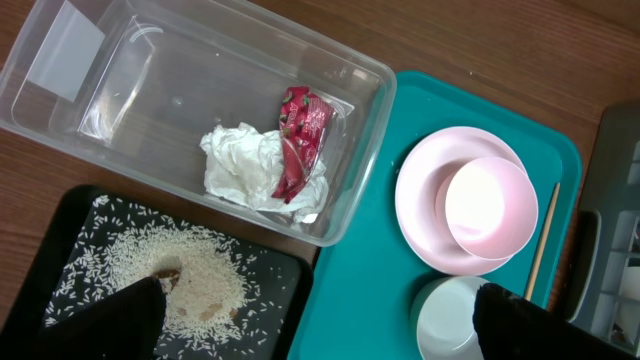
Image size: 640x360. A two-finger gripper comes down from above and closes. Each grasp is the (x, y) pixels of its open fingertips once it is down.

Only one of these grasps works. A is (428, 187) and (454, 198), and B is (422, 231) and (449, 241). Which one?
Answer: A

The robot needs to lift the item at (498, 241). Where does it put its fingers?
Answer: [[462, 143], [479, 193]]

